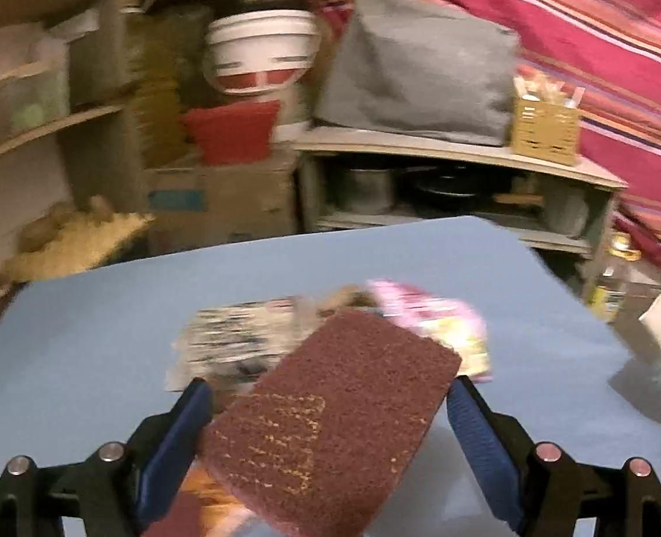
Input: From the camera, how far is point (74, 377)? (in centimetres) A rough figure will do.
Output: 26 centimetres
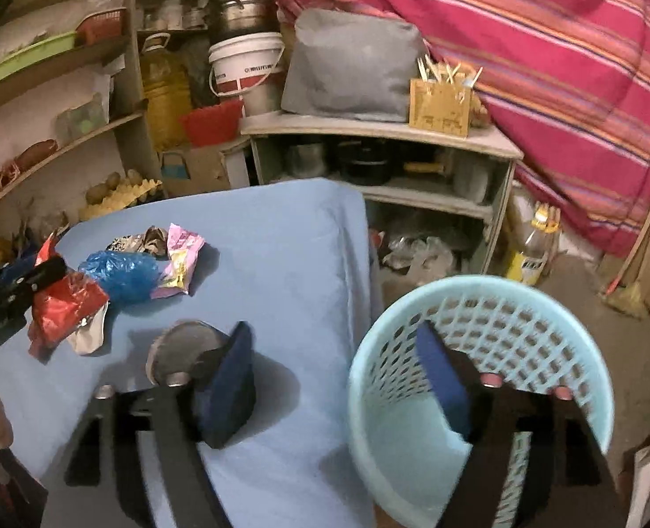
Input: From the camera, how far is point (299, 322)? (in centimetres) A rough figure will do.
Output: 25 centimetres
